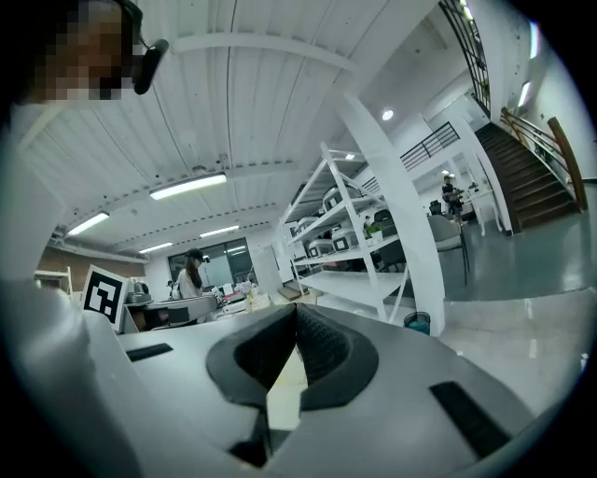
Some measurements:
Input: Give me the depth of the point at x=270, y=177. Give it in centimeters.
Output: 288.2
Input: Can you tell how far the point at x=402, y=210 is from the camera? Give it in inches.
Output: 42.4
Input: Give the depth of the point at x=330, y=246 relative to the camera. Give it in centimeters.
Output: 198.8
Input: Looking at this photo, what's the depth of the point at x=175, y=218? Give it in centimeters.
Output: 291.6
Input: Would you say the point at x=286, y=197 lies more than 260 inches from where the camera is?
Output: no
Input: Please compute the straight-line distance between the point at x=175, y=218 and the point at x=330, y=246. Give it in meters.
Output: 3.770
